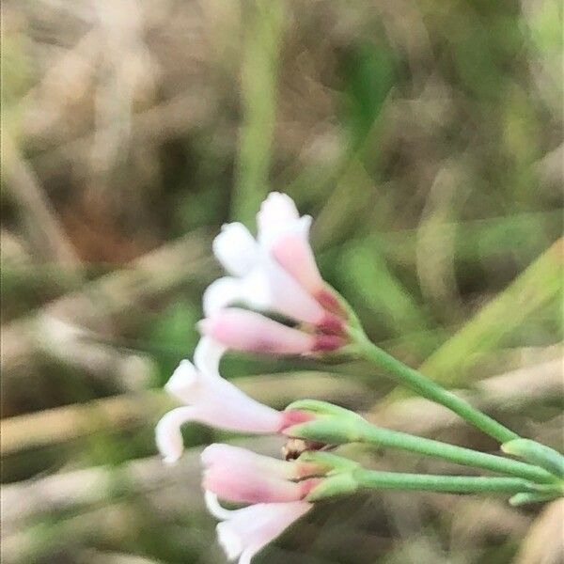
- Say how far the flower cluster at (x=255, y=331) is from the flower tube at (x=213, y=404).
- 0.3 centimetres
- What's the real length of the flower cluster, longest dimension?
- 1.4 centimetres
- For a two-finger grasp, how wide is the flower cluster?
- 0.6 centimetres
- Measure the flower stalk at (x=394, y=439) for me, longest side.
- 1.0 centimetres
- Give me the depth of the slender stem at (x=453, y=454).
a) 8.6 centimetres
b) 4.7 centimetres
c) 2.6 centimetres
- b)
